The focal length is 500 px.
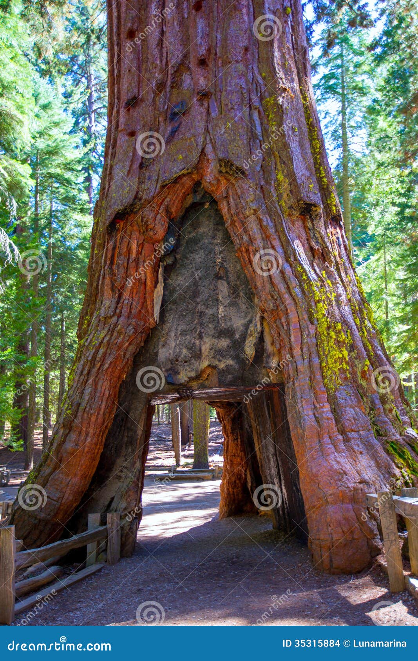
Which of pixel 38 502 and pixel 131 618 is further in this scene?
pixel 38 502

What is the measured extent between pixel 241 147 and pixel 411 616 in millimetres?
5938

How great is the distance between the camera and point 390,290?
21703mm

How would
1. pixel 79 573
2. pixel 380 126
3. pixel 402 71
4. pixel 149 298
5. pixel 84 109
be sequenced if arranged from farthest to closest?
pixel 84 109 → pixel 380 126 → pixel 402 71 → pixel 149 298 → pixel 79 573

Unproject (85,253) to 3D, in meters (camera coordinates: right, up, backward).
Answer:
(-5.92, 3.73, -23.86)

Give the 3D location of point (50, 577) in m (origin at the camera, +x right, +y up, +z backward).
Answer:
(-1.91, -2.98, -5.96)

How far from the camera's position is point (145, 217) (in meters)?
7.30

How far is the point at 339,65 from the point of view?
18969 millimetres

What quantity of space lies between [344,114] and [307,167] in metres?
13.1

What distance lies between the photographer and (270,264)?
265 inches

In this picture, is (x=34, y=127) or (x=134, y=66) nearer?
(x=134, y=66)

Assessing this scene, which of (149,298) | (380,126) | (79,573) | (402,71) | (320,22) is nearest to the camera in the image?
(79,573)

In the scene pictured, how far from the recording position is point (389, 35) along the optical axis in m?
12.7

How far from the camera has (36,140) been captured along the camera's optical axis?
23688mm

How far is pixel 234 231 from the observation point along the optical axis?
7141 mm

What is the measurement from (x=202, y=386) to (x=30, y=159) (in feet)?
68.5

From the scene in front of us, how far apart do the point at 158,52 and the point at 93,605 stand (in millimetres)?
7730

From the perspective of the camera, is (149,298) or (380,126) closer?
(149,298)

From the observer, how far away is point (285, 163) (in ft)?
23.3

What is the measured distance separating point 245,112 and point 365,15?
209 inches

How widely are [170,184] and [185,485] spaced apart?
45.7ft

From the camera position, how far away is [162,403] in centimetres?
898

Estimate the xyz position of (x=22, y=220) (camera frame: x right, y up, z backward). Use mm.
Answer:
(-9006, 5296, -23875)
